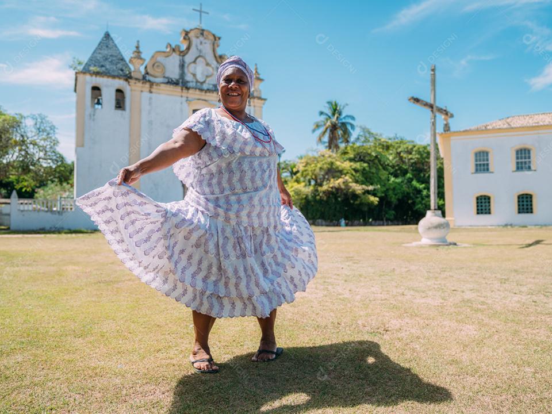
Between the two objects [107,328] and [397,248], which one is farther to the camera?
[397,248]

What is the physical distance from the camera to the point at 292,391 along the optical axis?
2081mm

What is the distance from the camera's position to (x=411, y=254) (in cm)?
846

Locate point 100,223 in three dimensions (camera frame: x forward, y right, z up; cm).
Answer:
(233, -103, -10)

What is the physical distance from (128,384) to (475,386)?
6.04ft

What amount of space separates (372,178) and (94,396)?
99.1 ft

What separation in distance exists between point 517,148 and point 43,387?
2615 cm

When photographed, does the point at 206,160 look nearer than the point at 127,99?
Yes

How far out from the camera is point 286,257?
8.31 feet

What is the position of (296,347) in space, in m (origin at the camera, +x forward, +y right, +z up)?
(2.77, 0.14, -0.98)

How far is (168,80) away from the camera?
831 inches

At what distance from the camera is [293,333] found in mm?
3074

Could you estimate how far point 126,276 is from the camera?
5.55 metres

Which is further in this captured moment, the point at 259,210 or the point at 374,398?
the point at 259,210

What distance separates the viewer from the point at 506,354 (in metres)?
2.50

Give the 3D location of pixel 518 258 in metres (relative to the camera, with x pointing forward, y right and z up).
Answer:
(7.42, 4.60, -0.97)

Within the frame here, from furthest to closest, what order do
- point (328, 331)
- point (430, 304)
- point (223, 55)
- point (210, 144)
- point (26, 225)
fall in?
point (223, 55)
point (26, 225)
point (430, 304)
point (328, 331)
point (210, 144)

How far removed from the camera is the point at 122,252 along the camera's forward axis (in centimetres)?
237

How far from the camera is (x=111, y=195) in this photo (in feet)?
7.44

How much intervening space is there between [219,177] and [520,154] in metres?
25.4

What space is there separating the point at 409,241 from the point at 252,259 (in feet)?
35.8

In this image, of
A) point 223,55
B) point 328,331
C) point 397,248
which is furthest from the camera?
point 223,55

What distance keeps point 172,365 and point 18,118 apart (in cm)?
2401
